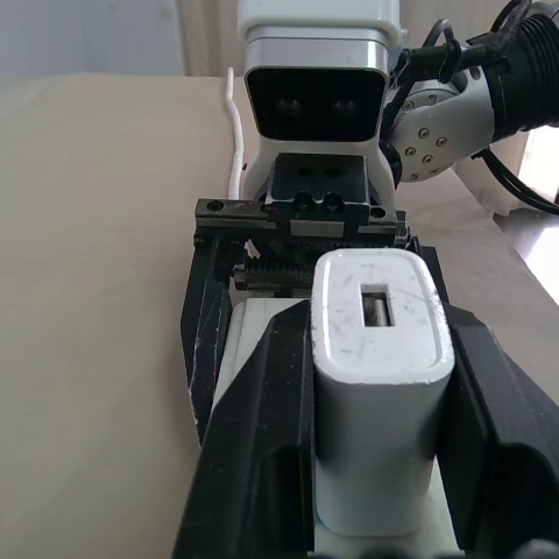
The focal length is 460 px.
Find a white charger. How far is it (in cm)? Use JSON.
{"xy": [376, 383], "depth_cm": 6.7}
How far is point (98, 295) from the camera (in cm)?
21.4
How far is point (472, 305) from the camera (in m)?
0.215
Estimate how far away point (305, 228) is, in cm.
15.7
